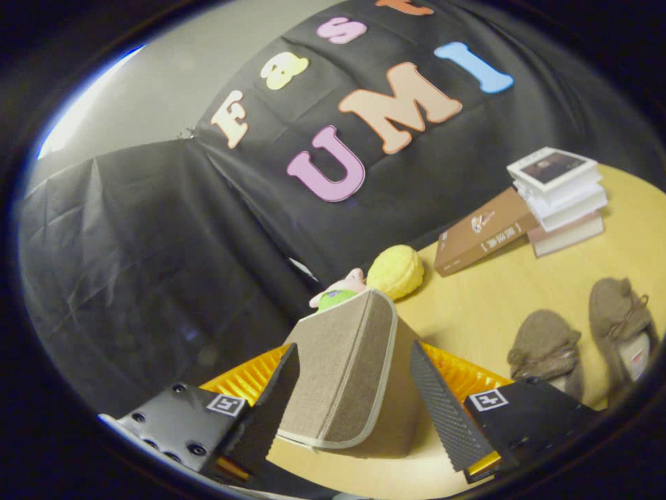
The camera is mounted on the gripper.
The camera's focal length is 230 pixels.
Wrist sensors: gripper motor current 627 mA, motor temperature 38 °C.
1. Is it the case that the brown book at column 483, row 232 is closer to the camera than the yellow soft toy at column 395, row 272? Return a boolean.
true
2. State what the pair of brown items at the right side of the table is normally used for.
They are shoes, which are worn on the feet.
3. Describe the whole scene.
A gripper with two black and orange fingers reaches toward a brown fabric box on a light wooden table, with soft toys behind it. Books, a flat brown box-like item and a pair of brown shoes are further right. Behind the table hangs a black cloth with colourful letters on it.
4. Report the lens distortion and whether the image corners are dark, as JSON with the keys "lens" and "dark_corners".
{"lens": "fisheye", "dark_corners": true}
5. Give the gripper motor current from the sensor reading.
The gripper motor current is 627 mA.
